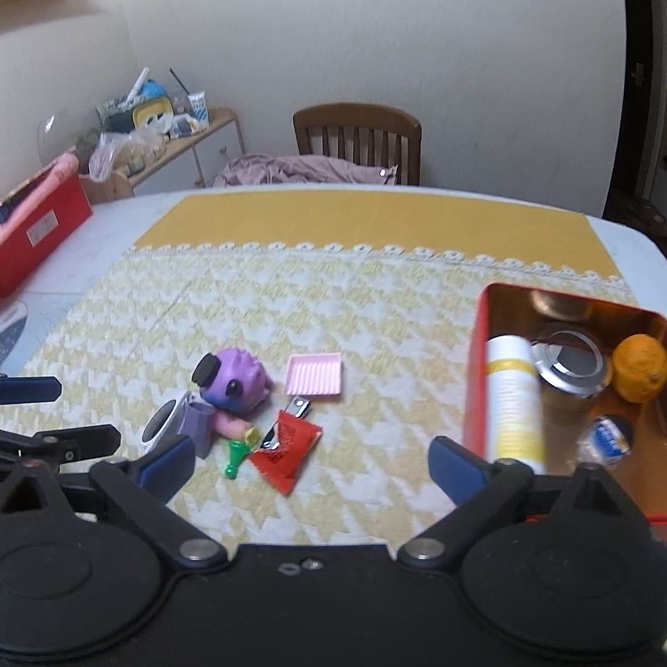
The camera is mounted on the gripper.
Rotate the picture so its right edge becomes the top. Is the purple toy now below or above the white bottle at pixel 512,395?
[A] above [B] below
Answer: B
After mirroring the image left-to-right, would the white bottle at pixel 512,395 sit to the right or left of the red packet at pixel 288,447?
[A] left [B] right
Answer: A
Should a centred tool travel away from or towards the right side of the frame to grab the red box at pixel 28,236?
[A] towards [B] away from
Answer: B
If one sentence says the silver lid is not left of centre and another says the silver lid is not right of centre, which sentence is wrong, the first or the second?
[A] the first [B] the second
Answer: B
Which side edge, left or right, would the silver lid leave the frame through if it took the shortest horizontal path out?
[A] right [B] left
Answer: A
